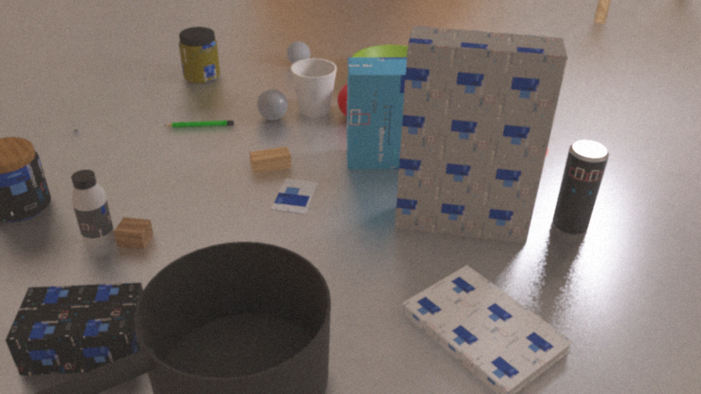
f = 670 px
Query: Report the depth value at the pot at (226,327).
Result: about 0.814 m
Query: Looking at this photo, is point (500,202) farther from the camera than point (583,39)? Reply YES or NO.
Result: NO
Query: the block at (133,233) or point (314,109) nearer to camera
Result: the block at (133,233)
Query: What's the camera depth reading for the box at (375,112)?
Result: about 1.049 m
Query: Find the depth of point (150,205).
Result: about 1.021 m
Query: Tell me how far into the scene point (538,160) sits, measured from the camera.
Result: about 0.880 m
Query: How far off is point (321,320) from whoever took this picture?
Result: about 0.760 m
